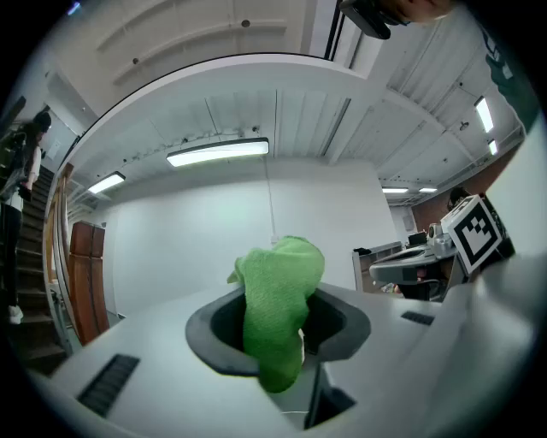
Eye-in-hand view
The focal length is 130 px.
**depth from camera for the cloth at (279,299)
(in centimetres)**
About 7.3 centimetres.

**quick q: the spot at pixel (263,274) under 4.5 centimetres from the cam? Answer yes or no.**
no

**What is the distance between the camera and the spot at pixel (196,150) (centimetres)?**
It's 107.0 centimetres away.

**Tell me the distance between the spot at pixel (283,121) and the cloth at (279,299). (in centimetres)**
Around 164.3 centimetres.

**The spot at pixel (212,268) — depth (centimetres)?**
The depth is 134.3 centimetres.

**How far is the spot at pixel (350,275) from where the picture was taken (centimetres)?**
That's 135.4 centimetres.

